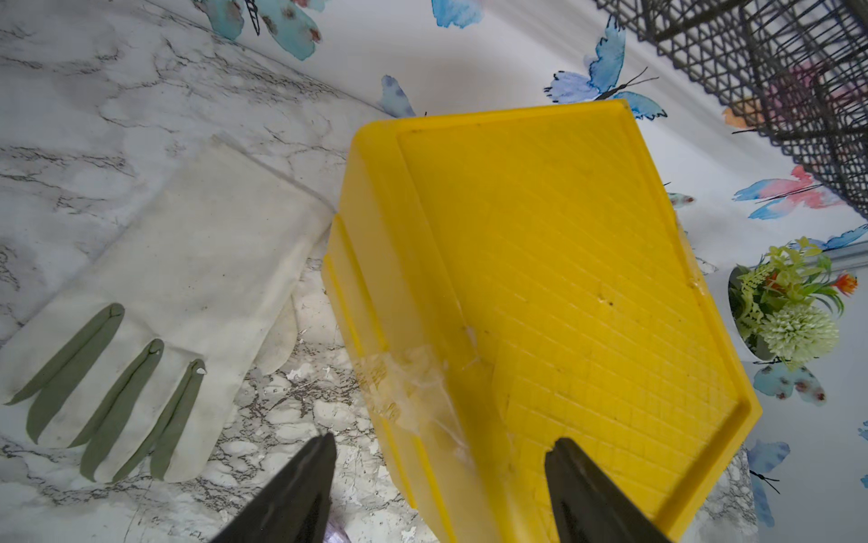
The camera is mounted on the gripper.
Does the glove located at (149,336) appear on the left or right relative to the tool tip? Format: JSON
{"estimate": "left"}
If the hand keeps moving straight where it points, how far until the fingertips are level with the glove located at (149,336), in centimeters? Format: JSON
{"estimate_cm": 13.0}
